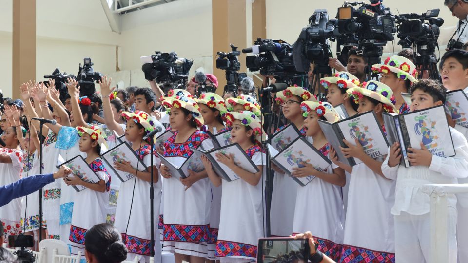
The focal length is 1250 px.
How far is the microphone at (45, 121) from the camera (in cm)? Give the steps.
Edges: (31, 119), (56, 123)
Real size across the view: about 17.9 cm
Size in pixels = sqrt((56 - 31)^2 + (123 - 119)^2) = 25 px
Distance from the camera = focal length * real size / size in pixels = 1250 * 17.9 / 25 = 895.0 cm
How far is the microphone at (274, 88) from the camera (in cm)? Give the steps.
Edges: (261, 90), (287, 85)
Real size across the view: about 16.9 cm
Size in pixels = sqrt((287 - 261)^2 + (90 - 85)^2) = 26 px
Distance from the camera = focal length * real size / size in pixels = 1250 * 16.9 / 26 = 812.5 cm
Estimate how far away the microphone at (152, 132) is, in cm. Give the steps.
Edges: (143, 139), (161, 127)
Real size across the view: about 13.7 cm
Size in pixels = sqrt((161 - 143)^2 + (139 - 127)^2) = 22 px
Distance from the camera = focal length * real size / size in pixels = 1250 * 13.7 / 22 = 778.4 cm
